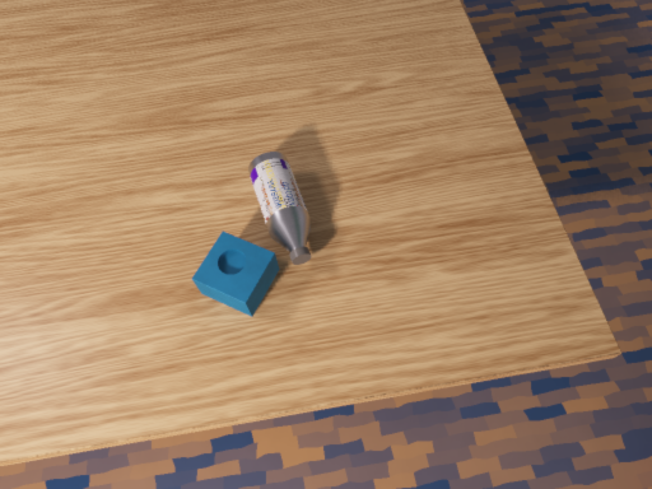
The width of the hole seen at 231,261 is 4 cm.
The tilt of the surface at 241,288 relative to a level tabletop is 0 deg.
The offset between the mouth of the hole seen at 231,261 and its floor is 1 cm.
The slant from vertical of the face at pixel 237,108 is 90 deg.
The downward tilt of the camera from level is 62 deg.
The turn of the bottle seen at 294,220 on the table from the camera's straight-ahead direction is 16 deg.
